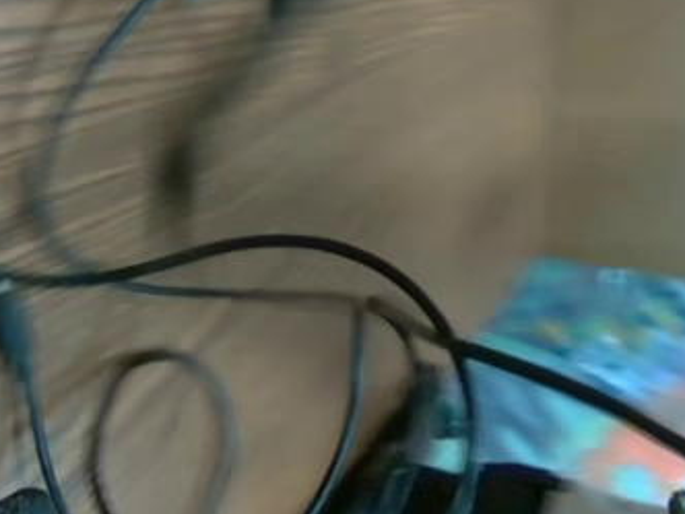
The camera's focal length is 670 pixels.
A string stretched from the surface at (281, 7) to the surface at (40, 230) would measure 0.189m.
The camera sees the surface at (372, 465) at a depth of 0.513m.
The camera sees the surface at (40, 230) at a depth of 0.264m.
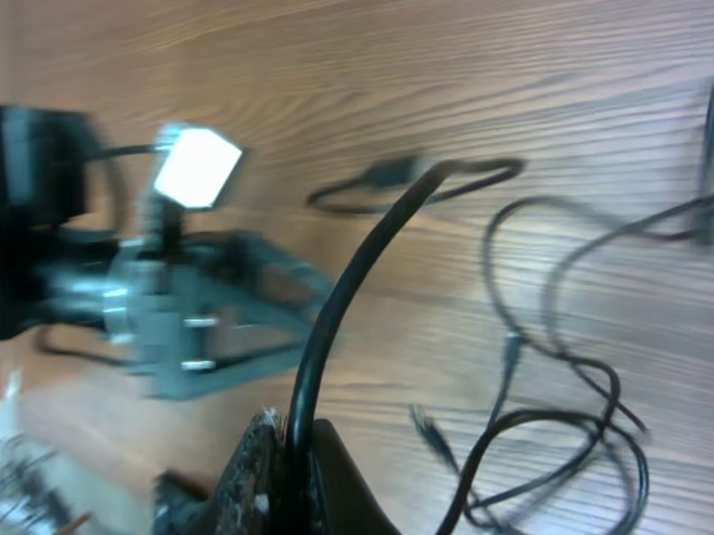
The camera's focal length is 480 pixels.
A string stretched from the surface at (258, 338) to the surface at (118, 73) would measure 0.593m.
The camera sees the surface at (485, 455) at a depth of 0.444m.
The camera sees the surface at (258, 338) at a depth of 0.233m.
